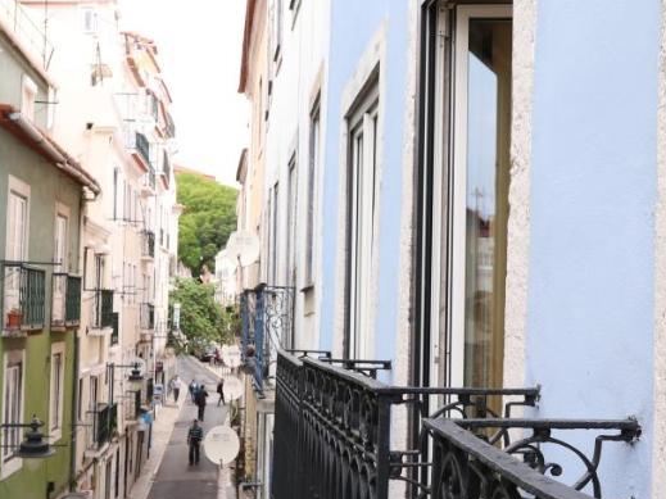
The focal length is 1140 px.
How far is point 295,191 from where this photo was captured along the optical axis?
12.2 metres

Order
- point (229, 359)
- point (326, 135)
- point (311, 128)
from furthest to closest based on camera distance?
point (229, 359) > point (311, 128) > point (326, 135)

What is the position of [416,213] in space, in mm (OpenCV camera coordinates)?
(346, -148, 4700)

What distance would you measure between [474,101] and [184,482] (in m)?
39.0

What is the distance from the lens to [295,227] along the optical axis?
12025 millimetres

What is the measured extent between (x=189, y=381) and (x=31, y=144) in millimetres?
50853

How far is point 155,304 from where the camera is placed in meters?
55.4

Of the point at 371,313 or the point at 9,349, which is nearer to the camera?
the point at 371,313

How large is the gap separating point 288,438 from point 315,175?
407 cm

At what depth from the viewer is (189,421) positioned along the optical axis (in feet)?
203

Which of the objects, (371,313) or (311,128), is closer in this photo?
(371,313)

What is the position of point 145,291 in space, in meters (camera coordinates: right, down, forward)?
(-7.78, 1.77, 47.96)

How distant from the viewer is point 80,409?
86.9ft

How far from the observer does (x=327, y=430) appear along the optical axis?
4048 millimetres

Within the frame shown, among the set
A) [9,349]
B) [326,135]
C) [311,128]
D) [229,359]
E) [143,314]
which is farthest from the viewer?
[229,359]

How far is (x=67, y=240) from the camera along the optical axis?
24.8m

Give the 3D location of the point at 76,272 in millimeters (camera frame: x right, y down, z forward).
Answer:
(-5769, 526, 26006)

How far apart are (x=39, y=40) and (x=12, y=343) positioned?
785cm

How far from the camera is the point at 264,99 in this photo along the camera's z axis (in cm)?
2460

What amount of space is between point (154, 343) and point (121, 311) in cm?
1715

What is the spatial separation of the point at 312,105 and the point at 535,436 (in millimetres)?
7777

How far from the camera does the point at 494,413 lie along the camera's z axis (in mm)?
3662
